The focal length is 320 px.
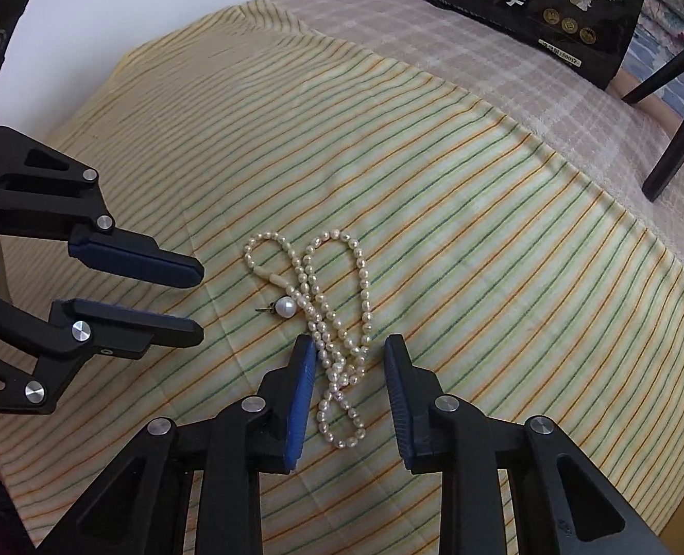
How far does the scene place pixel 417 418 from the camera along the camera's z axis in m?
0.07

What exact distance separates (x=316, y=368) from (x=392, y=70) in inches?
7.71

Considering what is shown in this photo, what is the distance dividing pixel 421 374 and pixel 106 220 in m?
0.13

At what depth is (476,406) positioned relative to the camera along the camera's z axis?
0.11 m

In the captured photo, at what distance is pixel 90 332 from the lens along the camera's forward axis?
7.9 cm

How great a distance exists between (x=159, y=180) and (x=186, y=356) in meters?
0.11

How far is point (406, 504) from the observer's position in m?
0.10

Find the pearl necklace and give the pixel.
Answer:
[328,327]

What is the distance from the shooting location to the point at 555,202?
5.38 inches

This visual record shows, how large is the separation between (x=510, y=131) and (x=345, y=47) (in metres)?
0.14

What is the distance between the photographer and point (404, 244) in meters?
0.14

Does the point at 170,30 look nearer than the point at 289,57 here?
No

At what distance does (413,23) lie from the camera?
0.22 metres

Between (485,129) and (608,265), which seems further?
(485,129)

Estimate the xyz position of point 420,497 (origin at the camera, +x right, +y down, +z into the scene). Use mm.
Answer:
(29, 84, 96)

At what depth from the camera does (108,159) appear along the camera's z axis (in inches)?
7.29

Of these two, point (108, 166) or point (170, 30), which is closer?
point (108, 166)

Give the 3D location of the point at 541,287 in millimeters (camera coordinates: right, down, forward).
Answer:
(89, 6, 121)
